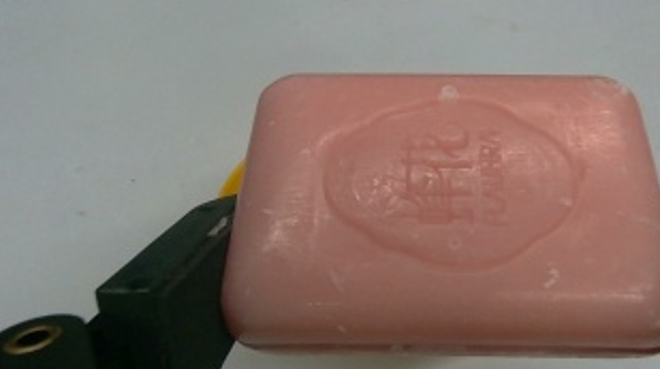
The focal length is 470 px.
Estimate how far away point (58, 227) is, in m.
0.215
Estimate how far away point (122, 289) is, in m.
0.063
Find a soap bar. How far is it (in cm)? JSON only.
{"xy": [449, 212], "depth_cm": 7.7}
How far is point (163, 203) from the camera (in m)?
0.224
